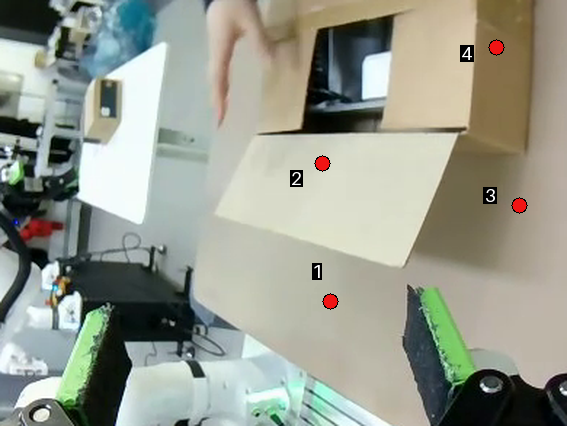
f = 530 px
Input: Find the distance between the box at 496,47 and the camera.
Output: 0.431 m.
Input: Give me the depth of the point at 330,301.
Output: 0.705 m.
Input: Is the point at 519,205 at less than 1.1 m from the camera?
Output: Yes.
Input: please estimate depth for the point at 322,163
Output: 0.549 m.
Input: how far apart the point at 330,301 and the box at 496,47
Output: 0.402 m.
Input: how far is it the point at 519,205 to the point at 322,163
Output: 0.206 m.
